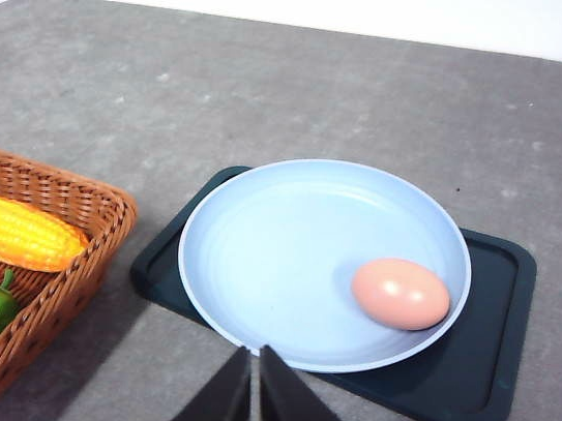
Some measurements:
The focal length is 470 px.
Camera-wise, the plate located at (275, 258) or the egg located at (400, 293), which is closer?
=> The egg
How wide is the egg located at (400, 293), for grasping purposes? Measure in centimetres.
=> 4.2 centimetres
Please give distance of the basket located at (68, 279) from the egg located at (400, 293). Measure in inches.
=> 7.8 inches
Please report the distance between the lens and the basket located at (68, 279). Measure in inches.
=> 11.0 inches
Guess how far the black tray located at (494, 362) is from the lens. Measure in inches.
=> 11.4 inches
